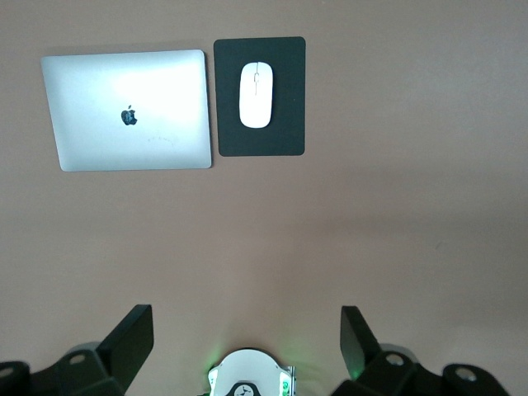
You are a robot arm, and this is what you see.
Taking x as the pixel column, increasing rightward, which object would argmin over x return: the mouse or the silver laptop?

the silver laptop

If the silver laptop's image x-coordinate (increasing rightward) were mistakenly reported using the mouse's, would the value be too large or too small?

too large

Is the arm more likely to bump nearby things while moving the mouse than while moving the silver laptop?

no

